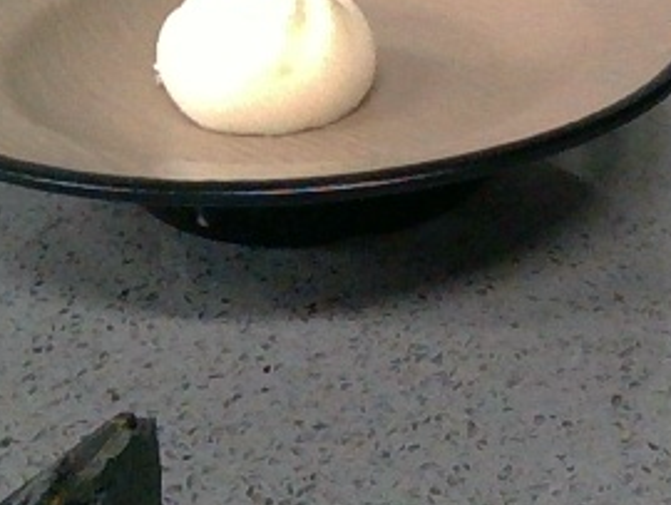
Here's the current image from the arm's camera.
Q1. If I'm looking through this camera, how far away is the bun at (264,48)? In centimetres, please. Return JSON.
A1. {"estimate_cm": 24.7}

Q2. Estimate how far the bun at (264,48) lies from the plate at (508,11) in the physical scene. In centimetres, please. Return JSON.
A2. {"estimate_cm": 10.5}

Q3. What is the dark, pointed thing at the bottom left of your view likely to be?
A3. Probably a gripper finger

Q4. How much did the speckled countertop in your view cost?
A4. I can't tell its price from the photo.

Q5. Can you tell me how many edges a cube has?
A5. A cube has twelve edges.

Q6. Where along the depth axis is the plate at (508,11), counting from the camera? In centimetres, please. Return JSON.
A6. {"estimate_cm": 31.7}

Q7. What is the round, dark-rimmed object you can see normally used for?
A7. Serving or holding food

